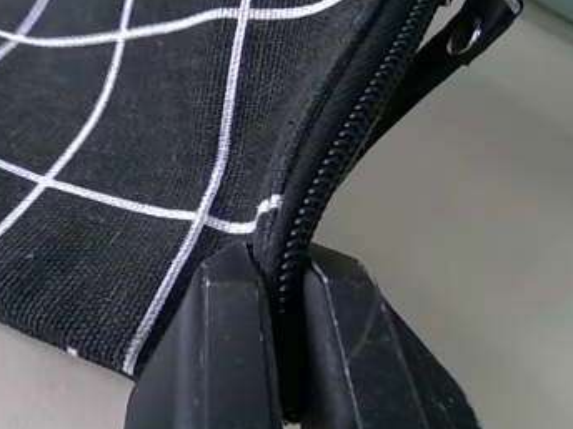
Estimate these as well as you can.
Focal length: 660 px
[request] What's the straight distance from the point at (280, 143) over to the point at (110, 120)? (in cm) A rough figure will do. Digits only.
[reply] 5
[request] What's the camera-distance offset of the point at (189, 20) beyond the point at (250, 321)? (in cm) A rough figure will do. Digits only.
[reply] 7
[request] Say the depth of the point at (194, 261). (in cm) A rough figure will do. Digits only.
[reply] 11
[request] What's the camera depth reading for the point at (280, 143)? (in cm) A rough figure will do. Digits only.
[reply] 10
